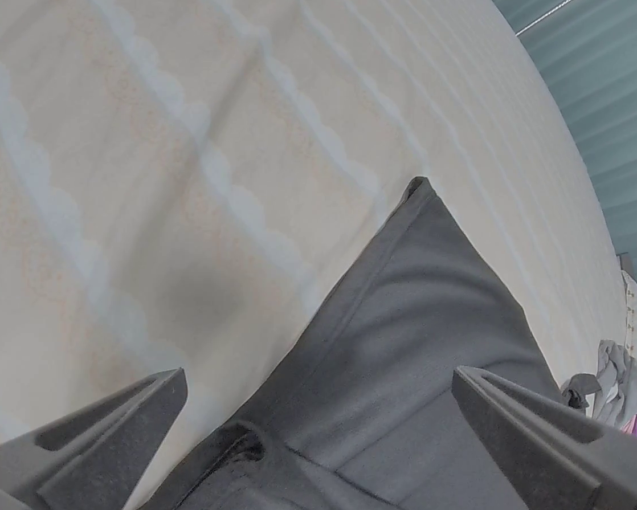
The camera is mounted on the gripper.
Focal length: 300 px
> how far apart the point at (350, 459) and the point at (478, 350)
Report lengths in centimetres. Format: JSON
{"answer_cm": 14.3}
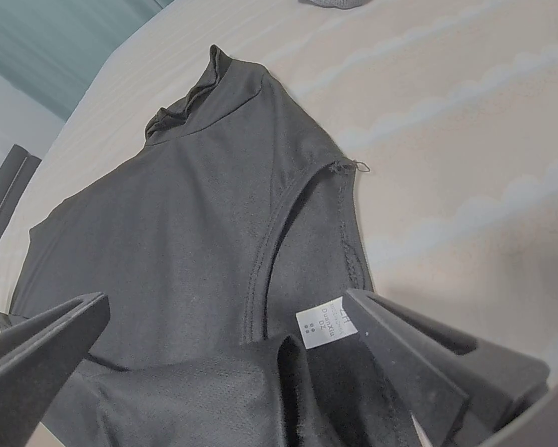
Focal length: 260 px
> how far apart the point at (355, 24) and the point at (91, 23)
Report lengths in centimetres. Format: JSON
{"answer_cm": 187.2}
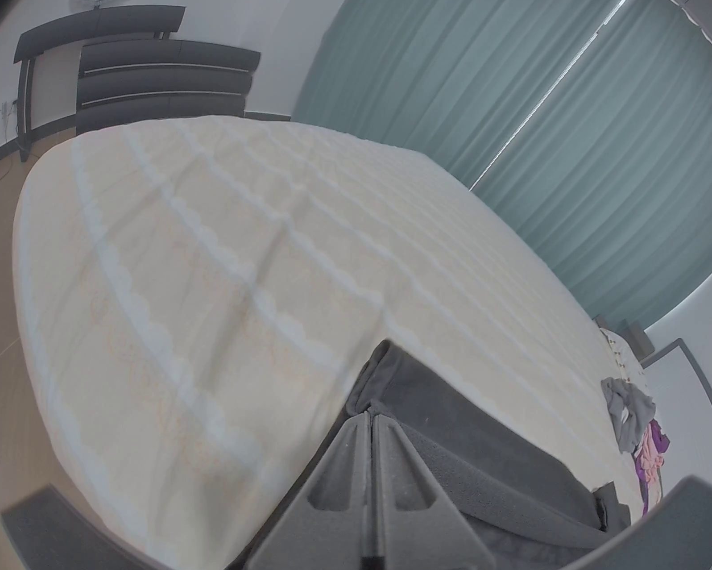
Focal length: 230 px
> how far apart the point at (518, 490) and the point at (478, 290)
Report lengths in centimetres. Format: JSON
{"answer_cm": 28.5}
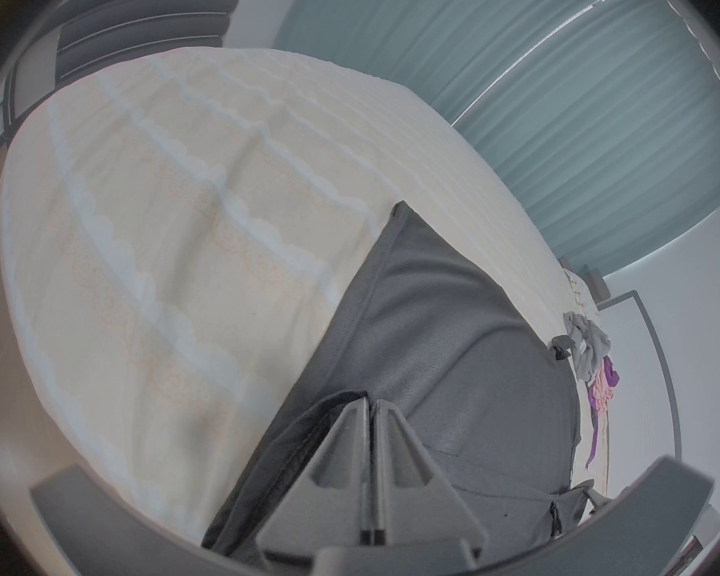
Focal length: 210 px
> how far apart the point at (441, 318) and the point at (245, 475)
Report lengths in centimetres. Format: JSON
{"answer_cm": 17.3}
